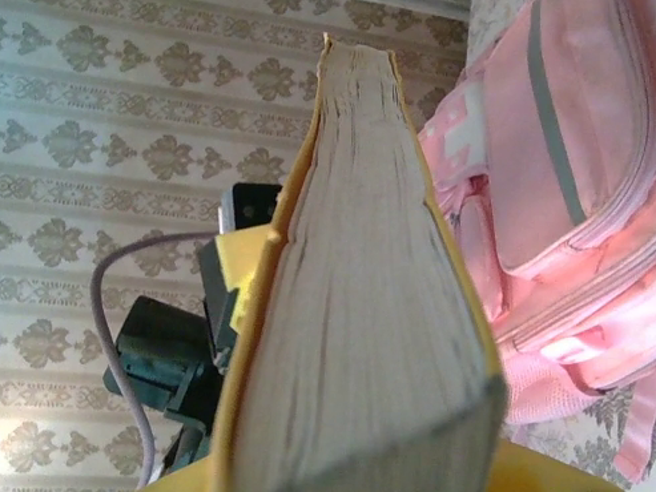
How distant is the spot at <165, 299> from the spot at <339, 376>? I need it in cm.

75.0 cm

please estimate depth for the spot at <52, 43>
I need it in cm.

76.1 cm

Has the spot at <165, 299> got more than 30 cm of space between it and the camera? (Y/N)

Y

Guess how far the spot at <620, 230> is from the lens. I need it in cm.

29.2 cm

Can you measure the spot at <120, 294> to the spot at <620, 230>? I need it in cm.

66.6 cm

